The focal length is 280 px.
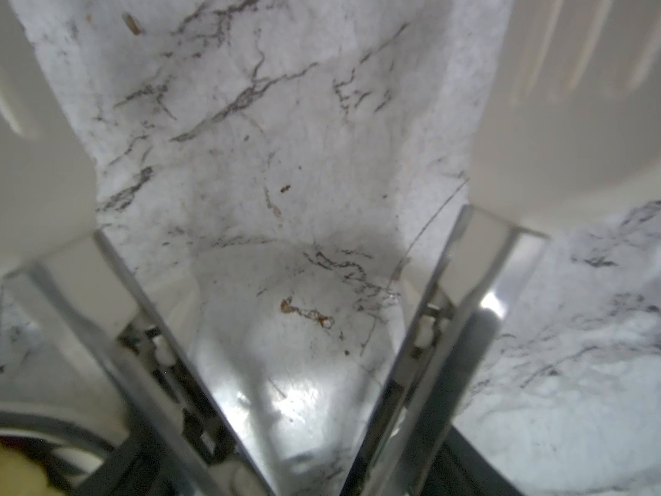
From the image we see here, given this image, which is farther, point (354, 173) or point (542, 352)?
point (542, 352)

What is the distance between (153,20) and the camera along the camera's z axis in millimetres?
70

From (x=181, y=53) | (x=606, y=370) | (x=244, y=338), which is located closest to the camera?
(x=181, y=53)

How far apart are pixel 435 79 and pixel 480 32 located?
17mm

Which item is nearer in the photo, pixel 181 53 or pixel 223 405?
pixel 181 53

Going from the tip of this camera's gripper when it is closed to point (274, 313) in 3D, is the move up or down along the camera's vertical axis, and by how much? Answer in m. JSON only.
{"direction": "up", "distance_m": 0.027}

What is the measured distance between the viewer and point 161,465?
0.192ft

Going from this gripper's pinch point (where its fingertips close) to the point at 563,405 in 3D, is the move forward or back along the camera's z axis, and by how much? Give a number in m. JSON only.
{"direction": "forward", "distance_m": 0.022}

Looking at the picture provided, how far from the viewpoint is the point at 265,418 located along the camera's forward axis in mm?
101

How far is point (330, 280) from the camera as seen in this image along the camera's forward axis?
9.4cm

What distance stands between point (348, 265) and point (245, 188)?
4.1cm

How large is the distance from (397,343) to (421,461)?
3.9cm

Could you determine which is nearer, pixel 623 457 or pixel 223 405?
pixel 223 405

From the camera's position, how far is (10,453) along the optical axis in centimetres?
7.6

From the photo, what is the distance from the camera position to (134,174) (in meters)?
0.078

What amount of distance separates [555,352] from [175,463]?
0.416 ft

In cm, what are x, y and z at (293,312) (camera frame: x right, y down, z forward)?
(-1.3, 2.0, 9.4)

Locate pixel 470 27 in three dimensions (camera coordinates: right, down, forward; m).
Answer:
(0.040, -0.060, 0.084)

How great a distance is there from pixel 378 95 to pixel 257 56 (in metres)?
0.037

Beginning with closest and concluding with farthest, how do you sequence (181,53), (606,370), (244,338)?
(181,53) < (244,338) < (606,370)

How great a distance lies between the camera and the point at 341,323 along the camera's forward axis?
0.097 metres

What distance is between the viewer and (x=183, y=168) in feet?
0.260

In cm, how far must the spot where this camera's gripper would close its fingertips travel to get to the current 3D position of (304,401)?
0.8

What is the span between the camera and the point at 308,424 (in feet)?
0.341

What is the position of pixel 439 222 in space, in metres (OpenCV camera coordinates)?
(0.035, -0.008, 0.095)

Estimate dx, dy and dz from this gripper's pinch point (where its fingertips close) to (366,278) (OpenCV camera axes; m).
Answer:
(0.023, -0.038, 0.000)
